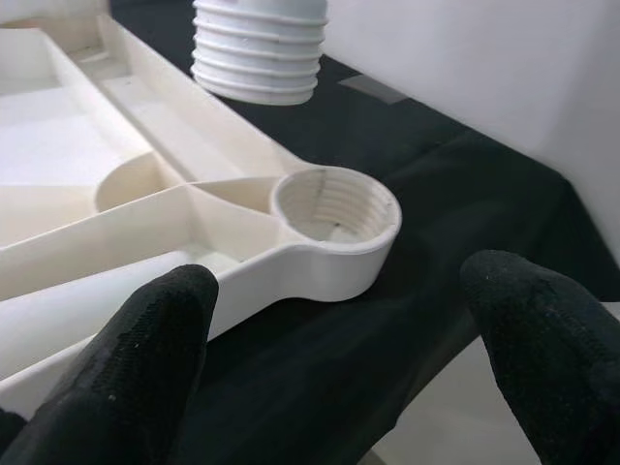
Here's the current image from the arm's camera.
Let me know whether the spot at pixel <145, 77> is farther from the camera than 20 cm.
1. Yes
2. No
1. Yes
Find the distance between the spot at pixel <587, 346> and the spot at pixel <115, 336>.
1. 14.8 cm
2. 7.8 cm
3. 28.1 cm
2. 7.8 cm
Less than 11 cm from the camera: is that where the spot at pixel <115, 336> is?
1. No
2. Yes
2. Yes
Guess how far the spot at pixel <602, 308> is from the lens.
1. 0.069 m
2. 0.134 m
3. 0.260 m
1. 0.069 m
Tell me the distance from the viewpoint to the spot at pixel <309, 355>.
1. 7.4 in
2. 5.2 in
1. 7.4 in
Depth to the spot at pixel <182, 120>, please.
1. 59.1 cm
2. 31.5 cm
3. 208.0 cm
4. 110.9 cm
2. 31.5 cm
